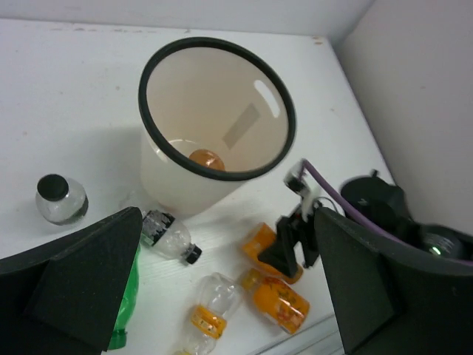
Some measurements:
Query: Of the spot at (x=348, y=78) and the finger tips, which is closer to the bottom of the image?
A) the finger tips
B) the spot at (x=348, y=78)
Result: A
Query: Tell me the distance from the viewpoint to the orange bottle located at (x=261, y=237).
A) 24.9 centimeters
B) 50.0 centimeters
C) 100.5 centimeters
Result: B
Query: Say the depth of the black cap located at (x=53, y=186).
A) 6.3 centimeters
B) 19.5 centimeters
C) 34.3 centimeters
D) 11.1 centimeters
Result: C
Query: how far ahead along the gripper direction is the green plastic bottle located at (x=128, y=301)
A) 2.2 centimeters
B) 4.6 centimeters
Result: B
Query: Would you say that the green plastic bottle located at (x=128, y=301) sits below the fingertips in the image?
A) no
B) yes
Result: B
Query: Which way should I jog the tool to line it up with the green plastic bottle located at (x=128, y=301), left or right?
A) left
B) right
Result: A
